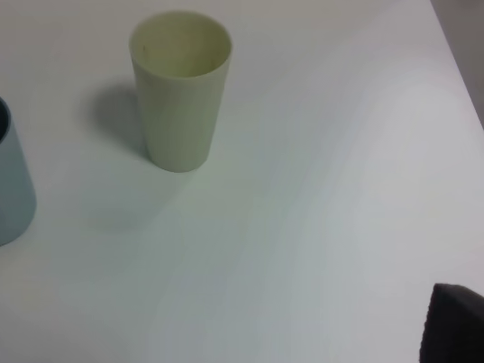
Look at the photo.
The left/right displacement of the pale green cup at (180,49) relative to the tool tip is 1.3 cm left.
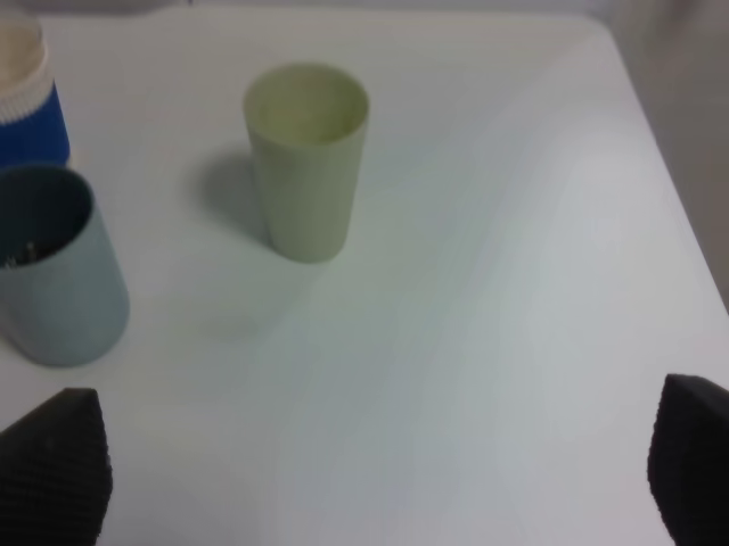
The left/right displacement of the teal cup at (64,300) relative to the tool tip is 15.4 cm left.
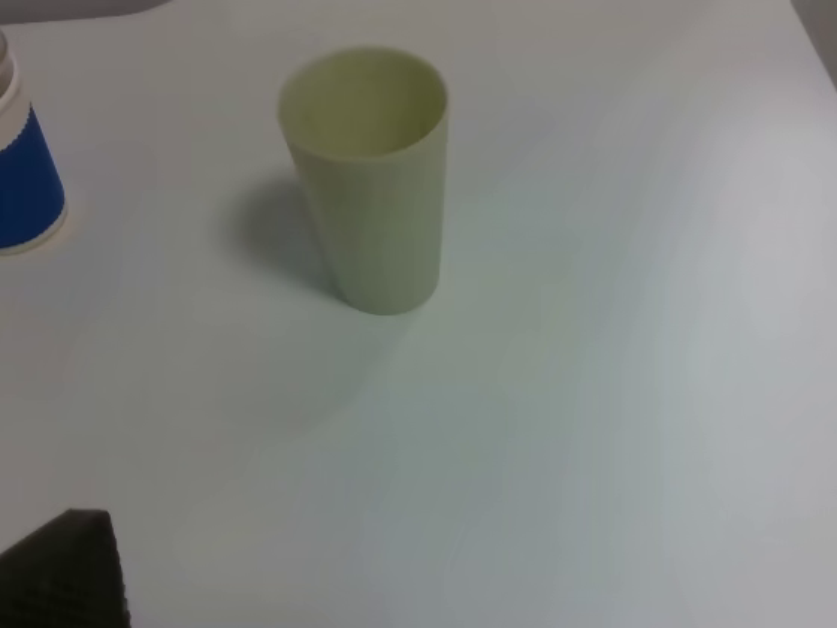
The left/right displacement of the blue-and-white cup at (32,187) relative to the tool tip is 22.2 cm left.
